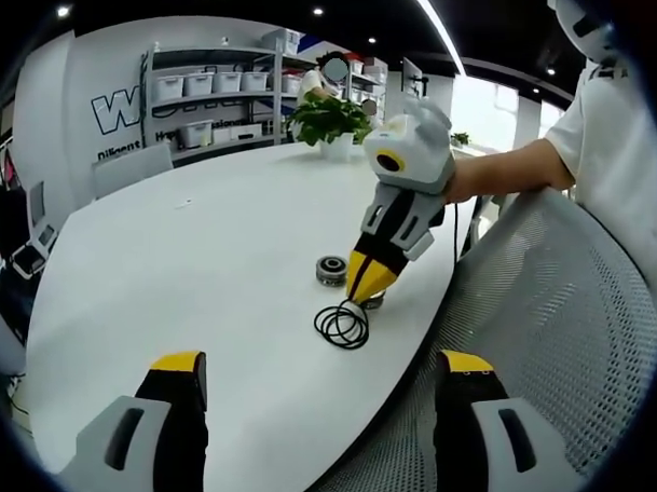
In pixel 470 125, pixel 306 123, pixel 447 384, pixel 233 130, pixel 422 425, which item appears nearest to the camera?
pixel 447 384

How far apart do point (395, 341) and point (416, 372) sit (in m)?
0.042

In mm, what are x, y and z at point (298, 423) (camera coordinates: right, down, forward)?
(-24, 140, 139)

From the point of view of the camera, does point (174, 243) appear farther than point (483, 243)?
Yes

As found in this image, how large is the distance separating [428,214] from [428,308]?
12.3cm

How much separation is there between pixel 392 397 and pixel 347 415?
0.047 metres

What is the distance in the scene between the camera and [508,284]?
0.619 feet

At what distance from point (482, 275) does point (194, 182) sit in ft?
2.746

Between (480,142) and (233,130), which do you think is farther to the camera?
(480,142)

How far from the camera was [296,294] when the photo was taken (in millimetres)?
267

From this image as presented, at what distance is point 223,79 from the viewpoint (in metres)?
1.640

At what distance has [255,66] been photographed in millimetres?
2249

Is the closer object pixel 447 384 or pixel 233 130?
pixel 447 384

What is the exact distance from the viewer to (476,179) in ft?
0.724

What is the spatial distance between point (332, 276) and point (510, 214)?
0.292 m

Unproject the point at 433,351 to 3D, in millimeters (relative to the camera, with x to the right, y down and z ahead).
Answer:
(113, 113, 209)

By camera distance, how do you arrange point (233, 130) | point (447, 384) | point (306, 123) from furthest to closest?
point (233, 130), point (306, 123), point (447, 384)

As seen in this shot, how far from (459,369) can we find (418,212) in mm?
154

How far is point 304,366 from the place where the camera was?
0.187 metres

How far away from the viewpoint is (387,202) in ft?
0.756

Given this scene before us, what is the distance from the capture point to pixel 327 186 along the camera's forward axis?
62.2 cm

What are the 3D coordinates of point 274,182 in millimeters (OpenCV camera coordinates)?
(-158, -185, 638)

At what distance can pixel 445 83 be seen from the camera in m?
4.004
